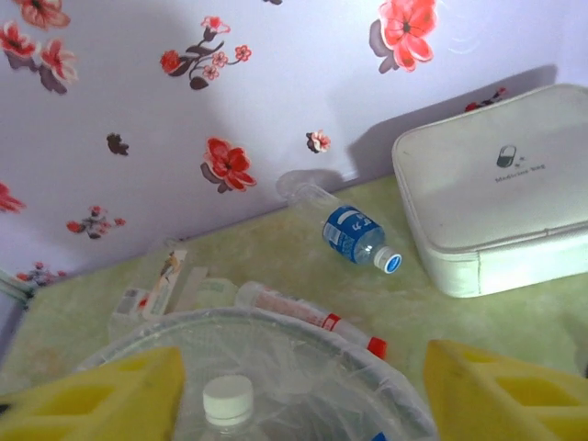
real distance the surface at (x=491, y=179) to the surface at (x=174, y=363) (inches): 16.7
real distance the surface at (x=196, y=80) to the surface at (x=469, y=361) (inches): 20.0
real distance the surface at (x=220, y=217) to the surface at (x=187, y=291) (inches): 6.8
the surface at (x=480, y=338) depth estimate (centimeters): 40.1
